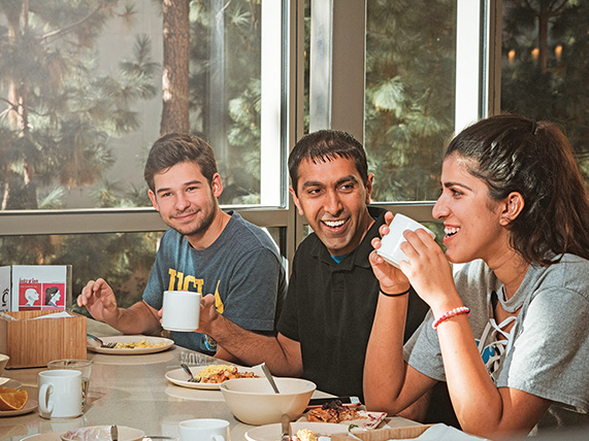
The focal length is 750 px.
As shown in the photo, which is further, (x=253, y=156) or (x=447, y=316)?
(x=253, y=156)

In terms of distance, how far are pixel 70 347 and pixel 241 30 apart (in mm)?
1795

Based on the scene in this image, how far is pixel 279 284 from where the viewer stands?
253 cm

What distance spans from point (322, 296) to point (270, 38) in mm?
1574

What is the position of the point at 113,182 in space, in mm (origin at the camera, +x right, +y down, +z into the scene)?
(-723, -151, 2989)

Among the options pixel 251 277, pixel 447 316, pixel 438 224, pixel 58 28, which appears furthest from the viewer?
pixel 438 224

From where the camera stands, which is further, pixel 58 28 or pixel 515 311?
pixel 58 28

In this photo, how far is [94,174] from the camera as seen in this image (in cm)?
295

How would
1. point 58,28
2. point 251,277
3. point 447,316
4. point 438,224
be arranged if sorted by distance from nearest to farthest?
point 447,316, point 251,277, point 58,28, point 438,224

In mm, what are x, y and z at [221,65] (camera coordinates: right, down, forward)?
(-318, -675, 3242)

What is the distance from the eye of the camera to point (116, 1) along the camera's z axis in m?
2.98

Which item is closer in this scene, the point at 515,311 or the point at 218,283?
the point at 515,311

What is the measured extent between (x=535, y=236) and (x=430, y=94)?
7.51ft

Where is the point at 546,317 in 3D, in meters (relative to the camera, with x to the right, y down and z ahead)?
(0.48, 0.19, 1.42)

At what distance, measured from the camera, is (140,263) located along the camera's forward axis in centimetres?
306

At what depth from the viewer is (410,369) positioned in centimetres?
176

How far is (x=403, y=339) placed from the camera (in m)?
1.88

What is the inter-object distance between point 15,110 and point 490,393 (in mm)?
2107

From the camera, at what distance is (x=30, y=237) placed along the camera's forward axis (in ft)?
9.23

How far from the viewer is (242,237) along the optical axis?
8.31ft

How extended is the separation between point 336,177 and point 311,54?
1366mm

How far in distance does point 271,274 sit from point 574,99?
2523 millimetres

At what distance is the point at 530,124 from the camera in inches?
63.2
